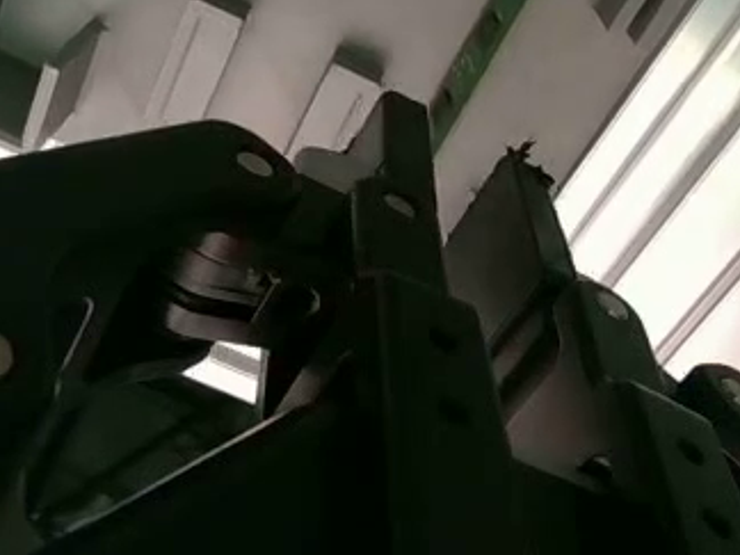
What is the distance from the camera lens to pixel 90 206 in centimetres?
9.1

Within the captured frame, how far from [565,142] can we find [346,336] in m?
0.226

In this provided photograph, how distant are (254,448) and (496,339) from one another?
57 mm

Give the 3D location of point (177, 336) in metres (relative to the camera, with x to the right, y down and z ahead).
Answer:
(-0.023, 0.007, 0.108)

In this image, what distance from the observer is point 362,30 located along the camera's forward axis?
28.5 cm

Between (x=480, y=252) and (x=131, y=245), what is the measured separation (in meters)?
0.066

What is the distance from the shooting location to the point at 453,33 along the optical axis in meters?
0.284

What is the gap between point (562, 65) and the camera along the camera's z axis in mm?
288

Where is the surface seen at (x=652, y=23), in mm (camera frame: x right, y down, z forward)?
(82, -74, 256)

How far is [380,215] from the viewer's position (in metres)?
0.113

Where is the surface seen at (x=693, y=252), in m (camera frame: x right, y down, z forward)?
(0.121, -0.009, 0.335)

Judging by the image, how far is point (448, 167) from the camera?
311 mm

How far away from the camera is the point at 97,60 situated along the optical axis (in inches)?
11.62

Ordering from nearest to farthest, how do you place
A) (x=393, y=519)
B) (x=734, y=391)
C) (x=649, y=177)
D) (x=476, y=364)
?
(x=393, y=519) < (x=476, y=364) < (x=734, y=391) < (x=649, y=177)

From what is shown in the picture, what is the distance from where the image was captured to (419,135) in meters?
0.138

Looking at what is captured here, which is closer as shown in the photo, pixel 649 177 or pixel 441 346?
pixel 441 346

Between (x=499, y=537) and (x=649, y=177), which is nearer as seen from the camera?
(x=499, y=537)

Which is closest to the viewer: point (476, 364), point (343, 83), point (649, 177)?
point (476, 364)

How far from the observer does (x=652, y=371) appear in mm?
113

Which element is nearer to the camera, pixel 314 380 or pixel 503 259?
pixel 314 380

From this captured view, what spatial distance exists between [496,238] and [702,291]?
230mm

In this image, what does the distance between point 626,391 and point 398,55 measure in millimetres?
208
